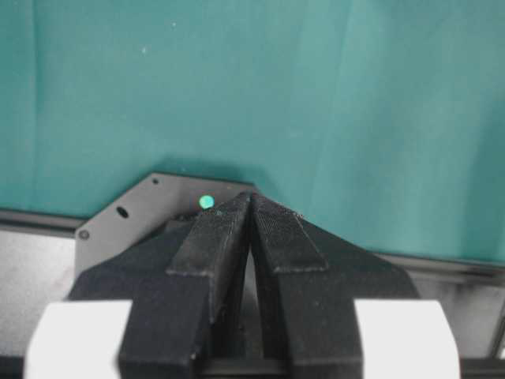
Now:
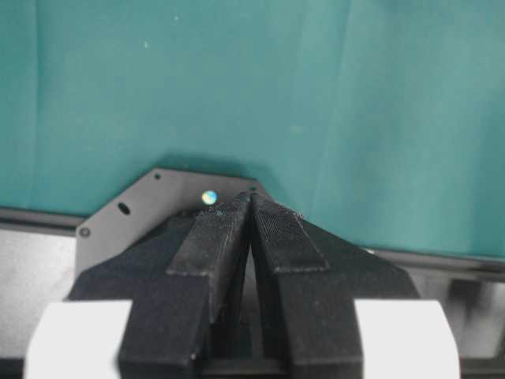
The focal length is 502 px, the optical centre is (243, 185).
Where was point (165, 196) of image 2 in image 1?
[163, 200]
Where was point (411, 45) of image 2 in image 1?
[410, 52]
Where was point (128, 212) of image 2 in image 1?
[126, 216]
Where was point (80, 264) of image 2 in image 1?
[80, 265]
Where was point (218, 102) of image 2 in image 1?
[216, 107]
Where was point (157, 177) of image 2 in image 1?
[155, 181]
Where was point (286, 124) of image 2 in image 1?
[283, 129]
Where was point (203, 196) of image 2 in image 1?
[201, 200]
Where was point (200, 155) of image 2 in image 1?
[197, 160]
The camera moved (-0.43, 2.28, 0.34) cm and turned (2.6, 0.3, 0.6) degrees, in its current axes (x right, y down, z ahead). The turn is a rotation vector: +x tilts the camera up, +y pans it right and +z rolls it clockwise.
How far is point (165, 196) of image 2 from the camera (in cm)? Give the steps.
Match in image 1: (163, 200)
Lens distortion: small
Corrected for the turn = (163, 200) rotated by (-2.6, -0.3, -0.6) degrees = (160, 224)
Parallax in y = 224 − 196 = 28 px
Pixels from centre = 224 − 185 = 39 px
Depth = (focal length × move down − pixels from centre × move ahead) / parallax = (502 × 2.28 − 39 × 0.34) / 28 = (1144.56 − 13.26) / 28 = 1131.3 / 28 = 40.4 cm
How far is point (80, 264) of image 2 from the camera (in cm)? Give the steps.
Match in image 1: (80, 265)
Lens distortion: small
Corrected for the turn = (80, 265) rotated by (-2.6, -0.3, -0.6) degrees = (77, 290)
Parallax in y = 290 − 264 = 26 px
Pixels from centre = 290 − 185 = 105 px
Depth = (focal length × move down − pixels from centre × move ahead) / parallax = (502 × 2.28 − 105 × 0.34) / 26 = (1144.56 − 35.7) / 26 = 1108.86 / 26 = 42.6 cm
